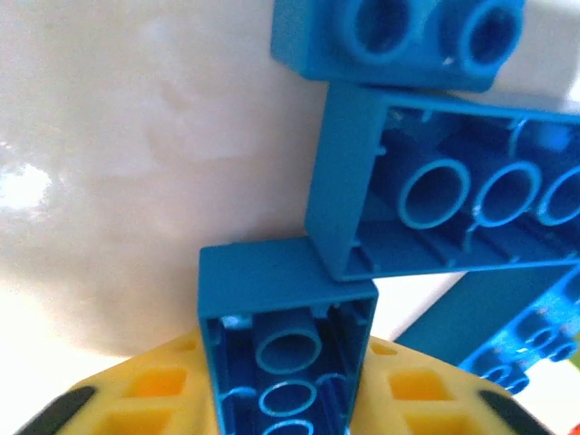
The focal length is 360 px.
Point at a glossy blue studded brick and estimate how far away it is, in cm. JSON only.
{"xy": [441, 44], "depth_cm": 5.3}
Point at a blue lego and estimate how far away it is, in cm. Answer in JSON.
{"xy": [285, 330], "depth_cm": 6.6}
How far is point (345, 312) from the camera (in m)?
0.074
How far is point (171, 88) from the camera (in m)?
0.060
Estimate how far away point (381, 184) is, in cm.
6.4
